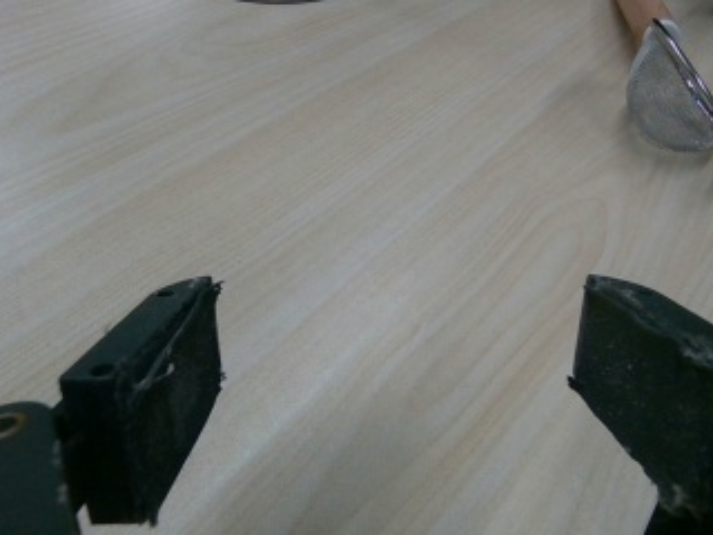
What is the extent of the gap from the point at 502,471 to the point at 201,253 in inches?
4.52

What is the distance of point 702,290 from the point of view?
0.587 ft

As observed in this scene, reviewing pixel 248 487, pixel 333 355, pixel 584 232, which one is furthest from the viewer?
pixel 584 232

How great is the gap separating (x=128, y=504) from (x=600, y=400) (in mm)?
80

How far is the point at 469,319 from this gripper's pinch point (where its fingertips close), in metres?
0.054

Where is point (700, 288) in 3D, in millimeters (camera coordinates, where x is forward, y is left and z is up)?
(179, -130, -8)

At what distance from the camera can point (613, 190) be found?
211mm

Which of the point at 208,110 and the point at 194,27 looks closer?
the point at 208,110

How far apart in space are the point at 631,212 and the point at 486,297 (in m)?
0.088

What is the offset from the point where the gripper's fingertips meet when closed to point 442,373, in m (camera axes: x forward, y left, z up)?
(0.033, -0.015, -0.025)

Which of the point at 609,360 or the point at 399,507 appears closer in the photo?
the point at 609,360

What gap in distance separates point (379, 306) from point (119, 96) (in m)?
0.155

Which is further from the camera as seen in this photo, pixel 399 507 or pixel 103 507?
pixel 399 507

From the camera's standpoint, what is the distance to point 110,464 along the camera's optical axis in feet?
0.203

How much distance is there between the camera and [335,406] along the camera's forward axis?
0.443 ft

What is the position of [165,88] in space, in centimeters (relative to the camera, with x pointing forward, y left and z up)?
(22.2, 8.8, 8.3)

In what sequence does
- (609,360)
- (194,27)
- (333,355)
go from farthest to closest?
(194,27) > (333,355) > (609,360)

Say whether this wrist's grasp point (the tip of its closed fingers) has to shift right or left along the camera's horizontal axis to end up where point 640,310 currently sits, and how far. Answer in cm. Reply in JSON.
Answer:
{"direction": "right", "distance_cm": 3.6}

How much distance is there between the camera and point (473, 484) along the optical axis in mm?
126

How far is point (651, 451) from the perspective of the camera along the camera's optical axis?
0.076 meters

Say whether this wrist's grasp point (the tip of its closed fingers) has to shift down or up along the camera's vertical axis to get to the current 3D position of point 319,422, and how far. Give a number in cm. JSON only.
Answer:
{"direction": "down", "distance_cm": 3.6}

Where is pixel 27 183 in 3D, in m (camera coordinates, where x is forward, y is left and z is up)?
(0.175, 0.120, 0.031)

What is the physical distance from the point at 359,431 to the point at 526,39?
0.891ft

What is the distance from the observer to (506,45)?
0.948ft

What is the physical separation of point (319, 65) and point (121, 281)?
0.156 m

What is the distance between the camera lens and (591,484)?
12.9cm

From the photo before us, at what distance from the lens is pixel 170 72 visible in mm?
230
